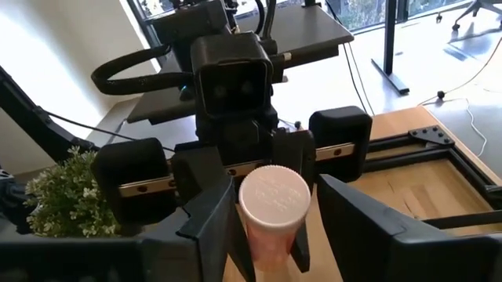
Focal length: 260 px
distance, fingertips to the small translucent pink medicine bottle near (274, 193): 16 mm.
